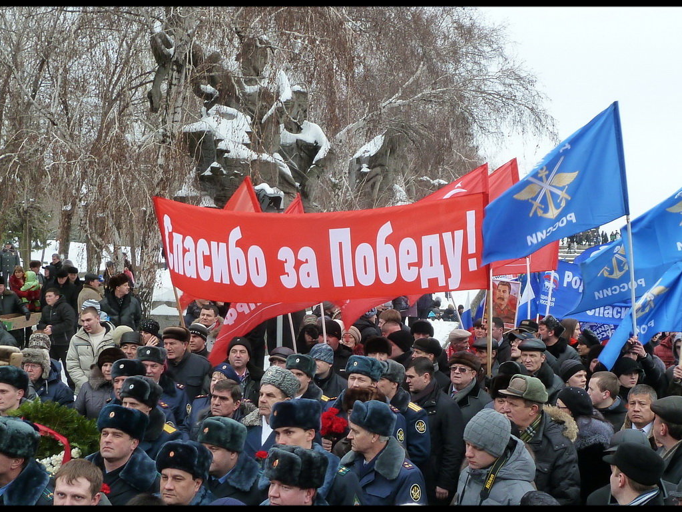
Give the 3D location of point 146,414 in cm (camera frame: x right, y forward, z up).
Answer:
(-113, 469, -92)

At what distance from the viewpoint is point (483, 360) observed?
7.96 meters

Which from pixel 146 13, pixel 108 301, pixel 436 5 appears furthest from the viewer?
pixel 146 13

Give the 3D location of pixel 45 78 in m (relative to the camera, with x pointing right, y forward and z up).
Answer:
(-5.52, 15.06, 3.32)

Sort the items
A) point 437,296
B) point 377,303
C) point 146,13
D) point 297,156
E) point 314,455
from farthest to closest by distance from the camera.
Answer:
point 437,296 > point 297,156 > point 146,13 > point 377,303 > point 314,455

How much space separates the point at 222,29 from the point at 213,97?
1427mm

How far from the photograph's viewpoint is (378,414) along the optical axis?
172 inches

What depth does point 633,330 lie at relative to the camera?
5949 millimetres

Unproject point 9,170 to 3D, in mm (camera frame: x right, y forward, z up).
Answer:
(-6022, 14636, 1556)

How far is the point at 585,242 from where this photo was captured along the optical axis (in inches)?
1475

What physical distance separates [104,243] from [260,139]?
3.37 m

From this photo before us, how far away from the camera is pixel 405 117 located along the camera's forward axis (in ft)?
74.8

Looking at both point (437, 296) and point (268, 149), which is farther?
point (437, 296)

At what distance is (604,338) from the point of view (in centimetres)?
1045

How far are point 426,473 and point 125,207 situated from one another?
29.8ft

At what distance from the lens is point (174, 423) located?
5.90m

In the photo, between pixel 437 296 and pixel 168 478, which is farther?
pixel 437 296

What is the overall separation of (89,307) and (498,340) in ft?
14.7

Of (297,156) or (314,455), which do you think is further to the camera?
(297,156)

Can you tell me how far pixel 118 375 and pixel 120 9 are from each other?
1019cm

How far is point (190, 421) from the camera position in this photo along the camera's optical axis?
239 inches

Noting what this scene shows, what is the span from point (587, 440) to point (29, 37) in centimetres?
1304

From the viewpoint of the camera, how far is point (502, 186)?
27.7 feet
